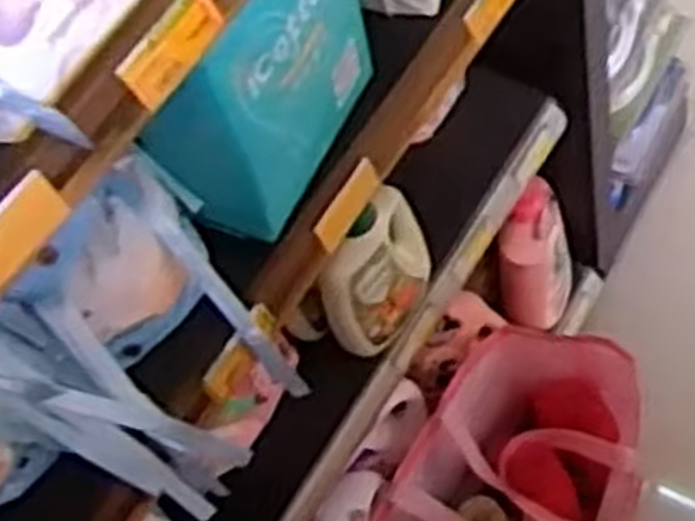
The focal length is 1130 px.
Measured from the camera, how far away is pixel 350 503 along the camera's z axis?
128.4 cm

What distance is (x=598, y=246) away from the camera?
65.90 inches

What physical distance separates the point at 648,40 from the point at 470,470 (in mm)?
676

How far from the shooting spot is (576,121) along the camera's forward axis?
55.34 inches

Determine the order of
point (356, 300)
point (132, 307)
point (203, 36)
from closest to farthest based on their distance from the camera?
1. point (203, 36)
2. point (132, 307)
3. point (356, 300)

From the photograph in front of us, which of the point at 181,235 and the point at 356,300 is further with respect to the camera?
the point at 356,300

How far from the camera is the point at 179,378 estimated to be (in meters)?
0.966

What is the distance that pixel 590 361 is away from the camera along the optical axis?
1384 mm

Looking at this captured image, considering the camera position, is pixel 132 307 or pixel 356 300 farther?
pixel 356 300

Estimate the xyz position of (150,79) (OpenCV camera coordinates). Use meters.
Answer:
(-0.119, -0.113, 0.771)

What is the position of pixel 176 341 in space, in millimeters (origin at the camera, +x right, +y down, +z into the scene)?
(-136, 69, 975)

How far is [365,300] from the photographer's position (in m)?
1.168

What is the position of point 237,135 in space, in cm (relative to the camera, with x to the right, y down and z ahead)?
(-7.7, -9.1, 88.4)

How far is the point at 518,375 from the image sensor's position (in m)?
1.441

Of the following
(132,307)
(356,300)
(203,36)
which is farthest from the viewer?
(356,300)

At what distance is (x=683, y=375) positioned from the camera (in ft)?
8.524

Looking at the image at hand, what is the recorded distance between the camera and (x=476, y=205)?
130.6cm

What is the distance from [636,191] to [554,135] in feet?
1.337

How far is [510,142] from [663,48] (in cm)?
44.2

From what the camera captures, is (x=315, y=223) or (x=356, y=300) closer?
(x=315, y=223)

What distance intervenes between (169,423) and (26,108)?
310mm

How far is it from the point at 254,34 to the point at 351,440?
1.715ft

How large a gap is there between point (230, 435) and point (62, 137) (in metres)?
0.527
